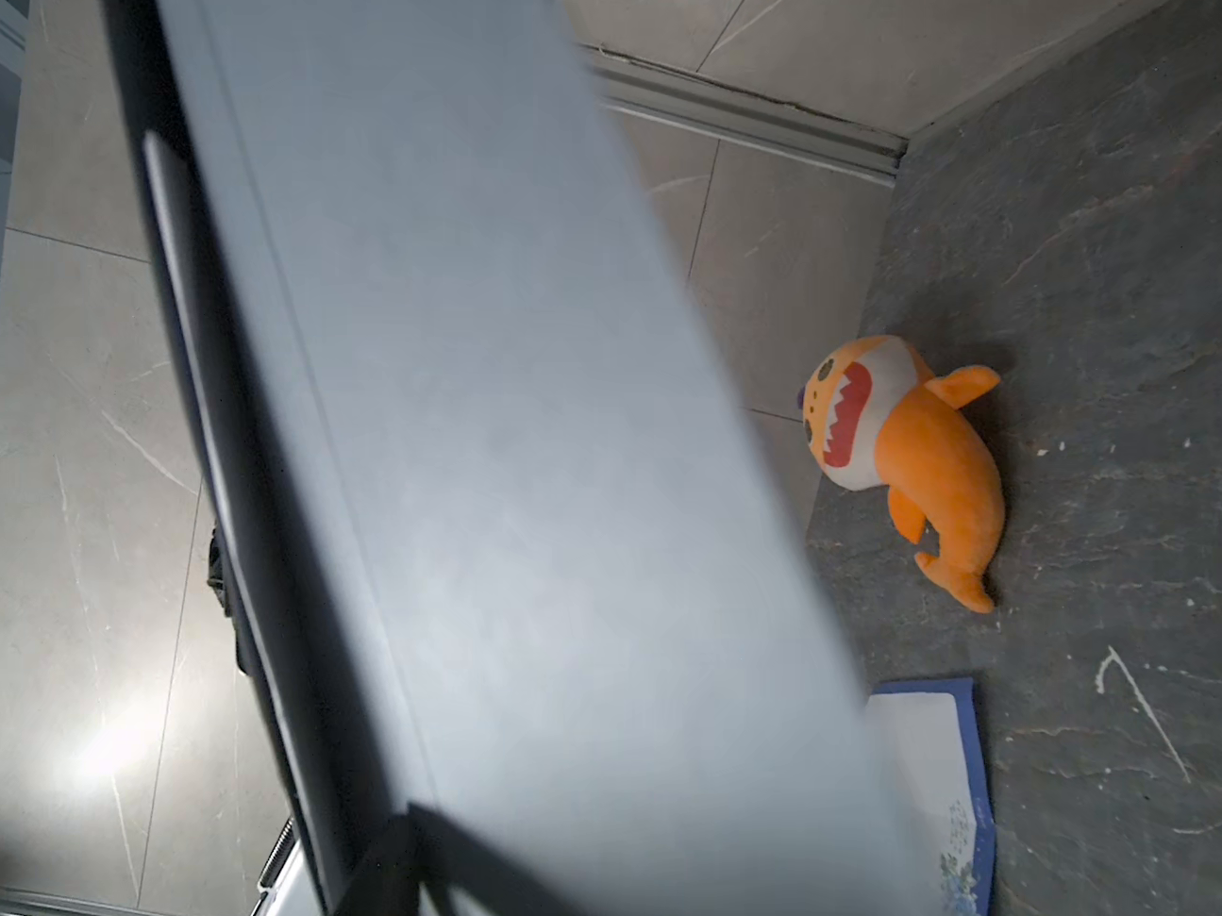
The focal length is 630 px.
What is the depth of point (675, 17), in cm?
57.5
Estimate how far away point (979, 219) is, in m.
0.518
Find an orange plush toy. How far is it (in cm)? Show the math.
Location: (887, 430)
Edge pixels: (838, 350), (1004, 518)
Span in the image = √((1004 - 838)² + (518 - 350)²) = 236 px
Actual span ≈ 17.1 cm
Distance = focal length × actual span / span in the image = 630 × 17.1 / 236 = 45.6 cm
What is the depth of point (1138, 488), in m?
0.355
